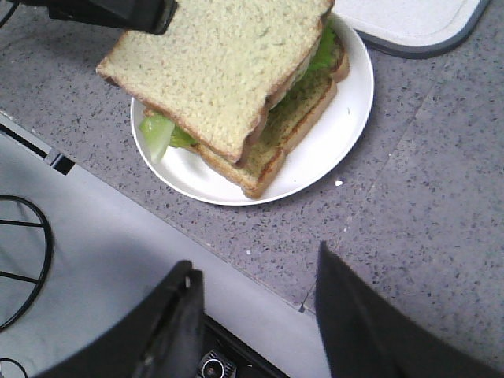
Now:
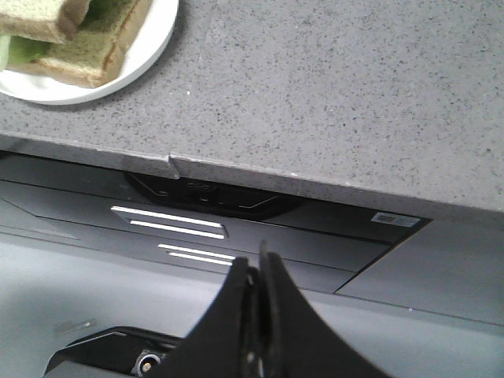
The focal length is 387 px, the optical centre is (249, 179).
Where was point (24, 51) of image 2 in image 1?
[186, 136]
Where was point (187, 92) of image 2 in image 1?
[345, 228]
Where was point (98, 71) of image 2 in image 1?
[254, 180]
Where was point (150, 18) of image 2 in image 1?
[327, 116]
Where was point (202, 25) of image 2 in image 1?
[388, 142]
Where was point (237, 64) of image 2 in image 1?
[418, 212]
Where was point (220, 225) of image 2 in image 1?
hidden
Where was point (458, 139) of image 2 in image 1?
out of view
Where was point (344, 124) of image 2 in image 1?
out of view
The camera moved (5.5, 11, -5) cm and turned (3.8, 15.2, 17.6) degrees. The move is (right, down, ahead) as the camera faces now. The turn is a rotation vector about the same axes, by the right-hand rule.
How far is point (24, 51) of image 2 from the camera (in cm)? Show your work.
Same point in image 1: (186, 136)
Lens distortion: small
Without the rotation = (186, 136) rotated by (-3.8, -15.2, -17.6) degrees = (68, 198)
Parallax in y = 198 - 51 = 147 px
Pixels from centre = 198 - 179 = 19 px
Depth = (focal length * move down - pixels from centre * move ahead) / parallax = (387 * 11 - 19 * (-5)) / 147 = (4257 - (-95)) / 147 = 4352 / 147 = 29.6 cm
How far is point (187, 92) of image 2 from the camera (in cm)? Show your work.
Same point in image 1: (345, 228)
Lens distortion: small
Without the rotation = (345, 228) rotated by (-3.8, -15.2, -17.6) degrees = (256, 237)
Parallax in y = 237 - 92 = 145 px
Pixels from centre = 237 - 179 = 58 px
Depth = (focal length * move down - pixels from centre * move ahead) / parallax = (387 * 11 - 58 * (-5)) / 145 = (4257 - (-290)) / 145 = 4547 / 145 = 31.4 cm
